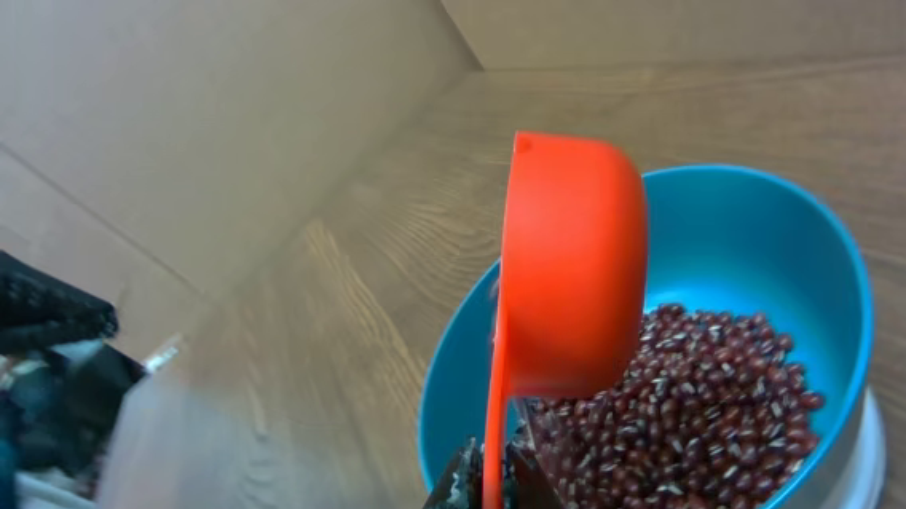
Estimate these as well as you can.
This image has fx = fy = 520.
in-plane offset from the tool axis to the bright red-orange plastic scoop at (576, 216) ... Right by 1.3 centimeters / up by 4.3 centimeters
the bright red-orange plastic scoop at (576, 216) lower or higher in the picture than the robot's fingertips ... Higher
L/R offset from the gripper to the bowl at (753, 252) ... Right by 10.3 centimeters
